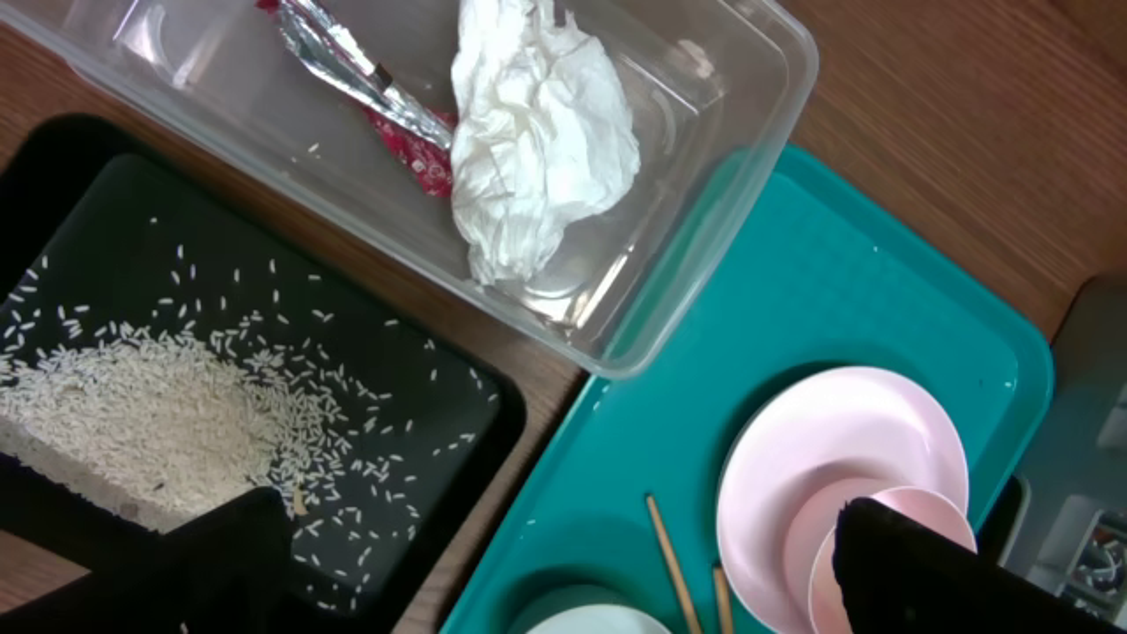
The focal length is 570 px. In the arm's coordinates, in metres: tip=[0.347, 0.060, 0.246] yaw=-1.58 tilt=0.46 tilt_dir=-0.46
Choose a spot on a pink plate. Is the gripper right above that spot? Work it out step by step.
Pink plate: at (854, 425)
Spot straight below the gripper: (475, 356)
Offset right in the picture ≈ 0.253 m
Offset up in the picture ≈ -0.050 m
Picture right, in the arm's axes = (cos(yaw), sin(yaw)) = (cos(-1.58), sin(-1.58)) = (-0.009, -1.000)
Picture up, in the arm's axes = (-sin(yaw), cos(yaw)) = (1.000, -0.009)
Move = offset right · picture right + offset up · picture up = 0.253 · (-0.009, -1.000) + (-0.050) · (1.000, -0.009) = (-0.052, -0.253) m
New position = tip + move = (0.347, 0.060) + (-0.052, -0.253) = (0.295, -0.193) m
Distance to move = √((-0.052)² + (-0.253)²) = 0.258 m
Lined up (within 0.02 m)? 0.258 ≥ 0.02, so no
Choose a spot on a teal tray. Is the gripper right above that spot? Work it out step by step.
Teal tray: at (832, 293)
Spot straight below the gripper: (475, 356)
Offset right in the picture ≈ 0.238 m
Offset up in the picture ≈ 0.040 m
Picture right, in the arm's axes = (cos(yaw), sin(yaw)) = (cos(-1.58), sin(-1.58)) = (-0.009, -1.000)
Picture up, in the arm's axes = (-sin(yaw), cos(yaw)) = (1.000, -0.009)
Move = offset right · picture right + offset up · picture up = 0.238 · (-0.009, -1.000) + 0.040 · (1.000, -0.009) = (0.038, -0.238) m
New position = tip + move = (0.347, 0.060) + (0.038, -0.238) = (0.385, -0.178) m
Distance to move = √(0.038² + (-0.238)²) = 0.241 m
Lined up (within 0.02 m)? 0.241 ≥ 0.02, so no
